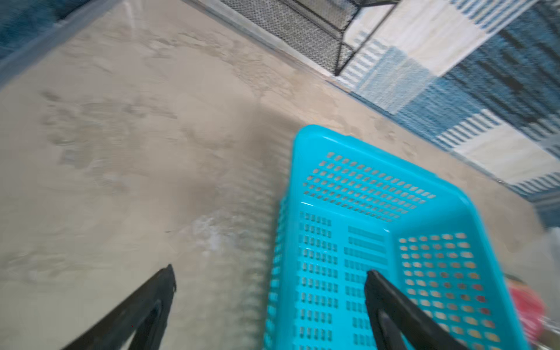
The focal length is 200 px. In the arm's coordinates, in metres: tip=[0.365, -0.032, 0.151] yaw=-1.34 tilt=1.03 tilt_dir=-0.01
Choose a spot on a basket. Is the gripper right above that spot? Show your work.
Basket: pixel (370, 213)
Going straight down, the gripper lands at: (220, 285)
Offset right in the picture ≈ 0.208 m
Offset up in the picture ≈ 0.087 m
Picture right, in the arm's axes = (cos(yaw), sin(yaw)) = (cos(-1.34), sin(-1.34)) = (0.229, -0.973)
Picture up, in the arm's axes = (-sin(yaw), cos(yaw)) = (0.973, 0.229)
Move = offset right × picture right + offset up × picture up = 0.208 × (0.229, -0.973) + 0.087 × (0.973, 0.229) = (0.132, -0.182) m
Goal = tip + move = (0.365, -0.032) + (0.132, -0.182) = (0.497, -0.214) m
Length of the move = √(0.132² + (-0.182)²) = 0.225 m
Lined up (within 0.02 m)? 0.225 ≥ 0.02, so no
